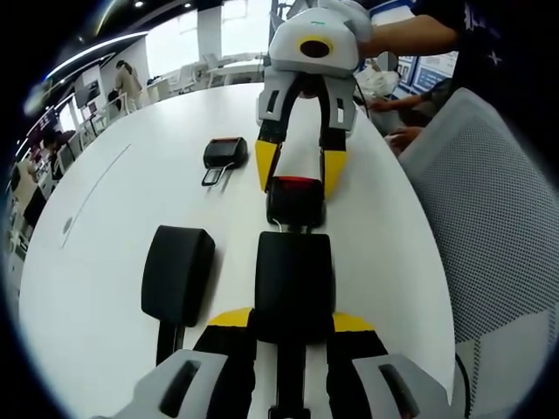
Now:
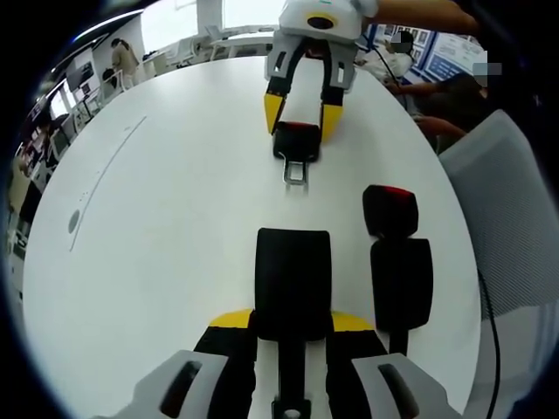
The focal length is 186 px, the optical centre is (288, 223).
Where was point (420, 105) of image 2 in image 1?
[404, 118]
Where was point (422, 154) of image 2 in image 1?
[373, 156]
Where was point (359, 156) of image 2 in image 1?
[285, 165]
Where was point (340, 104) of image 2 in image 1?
moved
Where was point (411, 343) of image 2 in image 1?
[318, 367]
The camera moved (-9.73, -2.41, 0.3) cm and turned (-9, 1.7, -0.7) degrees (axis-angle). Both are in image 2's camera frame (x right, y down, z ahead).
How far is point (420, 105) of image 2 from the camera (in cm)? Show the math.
In image 1: (404, 118)
Lens distortion: too large to triangulate
Estimated depth ≈ 63.7 cm
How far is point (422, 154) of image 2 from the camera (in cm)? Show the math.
In image 1: (373, 156)
Lens distortion: too large to triangulate
Estimated depth ≈ 23.2 cm
